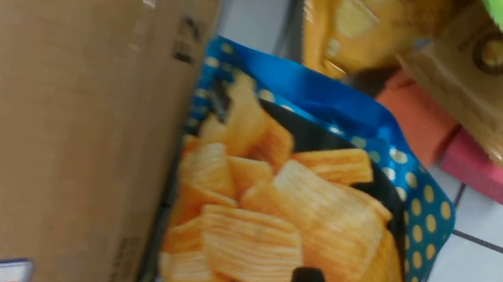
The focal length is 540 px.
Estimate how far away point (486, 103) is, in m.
0.217
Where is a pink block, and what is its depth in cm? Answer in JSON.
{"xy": [465, 160], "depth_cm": 23.5}
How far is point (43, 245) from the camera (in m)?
0.254
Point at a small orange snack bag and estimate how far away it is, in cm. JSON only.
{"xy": [373, 10], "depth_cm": 25.9}
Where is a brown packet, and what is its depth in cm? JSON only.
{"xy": [470, 69], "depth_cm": 22.3}
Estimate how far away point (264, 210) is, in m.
0.220
